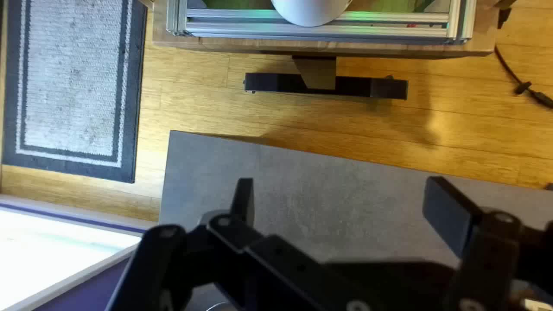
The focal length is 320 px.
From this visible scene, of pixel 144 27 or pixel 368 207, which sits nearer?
pixel 368 207

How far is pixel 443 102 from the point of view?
128.9cm

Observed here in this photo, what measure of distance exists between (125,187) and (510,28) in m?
1.819

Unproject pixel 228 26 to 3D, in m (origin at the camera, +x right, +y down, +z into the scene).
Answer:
(-0.090, -0.234, 0.570)

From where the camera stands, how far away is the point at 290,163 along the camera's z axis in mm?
610

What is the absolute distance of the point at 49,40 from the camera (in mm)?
1599

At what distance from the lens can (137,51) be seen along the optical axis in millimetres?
1515

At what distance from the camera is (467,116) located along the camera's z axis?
1.277 m

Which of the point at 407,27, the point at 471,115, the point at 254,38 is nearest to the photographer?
the point at 407,27

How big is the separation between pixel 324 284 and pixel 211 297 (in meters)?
0.645

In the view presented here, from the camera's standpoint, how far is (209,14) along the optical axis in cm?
56.7

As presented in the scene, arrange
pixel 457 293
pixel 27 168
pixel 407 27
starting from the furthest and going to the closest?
pixel 27 168
pixel 407 27
pixel 457 293

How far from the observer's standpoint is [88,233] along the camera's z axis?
139.7 centimetres

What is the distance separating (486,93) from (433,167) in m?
0.353

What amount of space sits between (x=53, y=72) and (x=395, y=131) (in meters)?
1.681

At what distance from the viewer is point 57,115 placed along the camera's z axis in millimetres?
1617

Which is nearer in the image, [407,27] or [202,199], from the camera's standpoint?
[407,27]

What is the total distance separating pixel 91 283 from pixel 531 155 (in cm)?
165.5

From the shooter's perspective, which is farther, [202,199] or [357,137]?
[357,137]

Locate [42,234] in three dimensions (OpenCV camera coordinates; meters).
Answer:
(-0.995, 0.328, 1.336)

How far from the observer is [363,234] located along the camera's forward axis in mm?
595

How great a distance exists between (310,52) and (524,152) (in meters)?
1.116

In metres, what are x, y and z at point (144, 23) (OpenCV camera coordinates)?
(-0.635, -0.631, 1.499)
